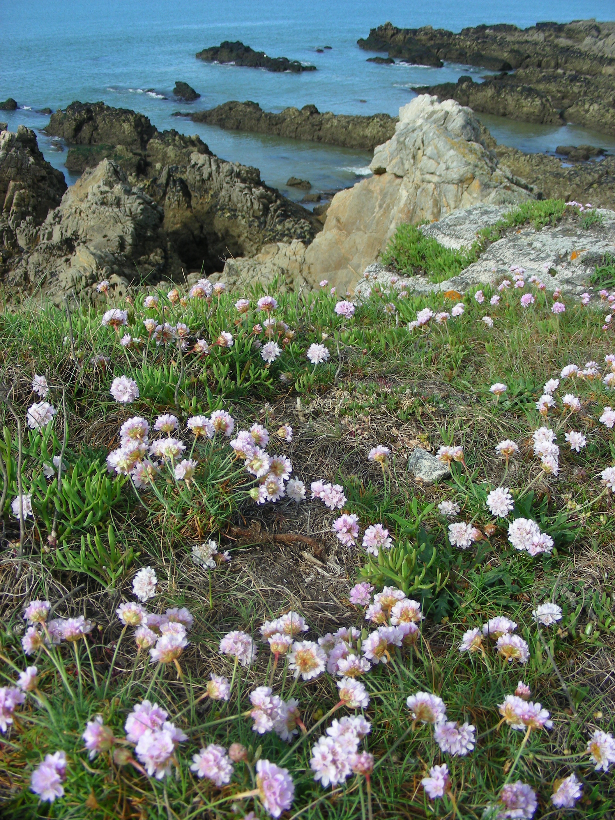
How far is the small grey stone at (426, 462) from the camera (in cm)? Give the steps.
Edge pixels: (412, 453), (447, 475)
Actual size: about 21.0 cm
Size in the image = sqrt((447 - 412)^2 + (475 - 453)^2) = 41 px
Focal length: about 560 px
Distance from the camera = focal length * actual size / size in the image = 560 * 21.0 / 41 = 286.8 cm
